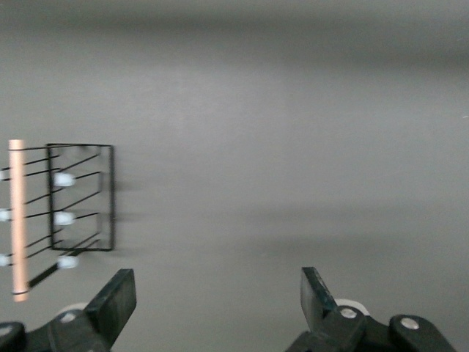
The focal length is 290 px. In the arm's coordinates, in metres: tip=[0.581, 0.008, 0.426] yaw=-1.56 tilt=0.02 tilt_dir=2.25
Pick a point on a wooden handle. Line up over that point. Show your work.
Wooden handle: at (17, 144)
Spot straight below the gripper: (234, 188)
Error right in the picture ≈ -0.311 m
Error up in the picture ≈ 0.093 m
Picture right, in the arm's axes = (cos(yaw), sin(yaw)) = (cos(-1.56), sin(-1.56)) = (0.011, -1.000)
Picture up, in the arm's axes = (-sin(yaw), cos(yaw)) = (1.000, 0.011)
Move = error right · picture right + error up · picture up = -0.311 · (0.011, -1.000) + 0.093 · (1.000, 0.011) = (0.090, 0.312) m
Goal = tip + move = (0.581, 0.008) + (0.090, 0.312) = (0.671, 0.320) m
Length of the move = √(0.090² + 0.312²) = 0.325 m
Lined up already (within 0.02 m)? 0.325 ≥ 0.02, so no
